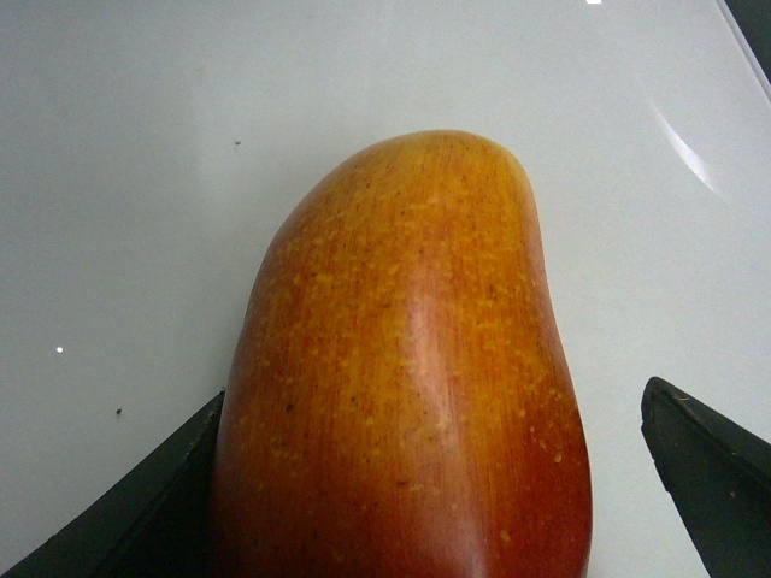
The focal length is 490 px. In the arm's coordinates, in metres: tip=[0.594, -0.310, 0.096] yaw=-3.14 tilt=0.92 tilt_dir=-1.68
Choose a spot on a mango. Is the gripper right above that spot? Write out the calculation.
Mango: pixel (408, 387)
Where the gripper would land: (438, 409)
Offset right in the picture ≈ -0.012 m
Offset up in the picture ≈ -0.004 m
Picture right, in the arm's axes = (cos(yaw), sin(yaw)) = (cos(-3.14), sin(-3.14)) = (-1.000, -0.002)
Picture up, in the arm's axes = (-sin(yaw), cos(yaw)) = (0.002, -1.000)
Move = offset right × picture right + offset up × picture up = -0.012 × (-1.000, -0.002) + (-0.004) × (0.002, -1.000) = (0.012, 0.004) m
Goal = tip + move = (0.594, -0.310) + (0.012, 0.004) = (0.606, -0.306) m
Distance to move = √(0.012² + 0.004²) = 0.013 m
Lined up (within 0.02 m)? 0.013 < 0.02, so yes
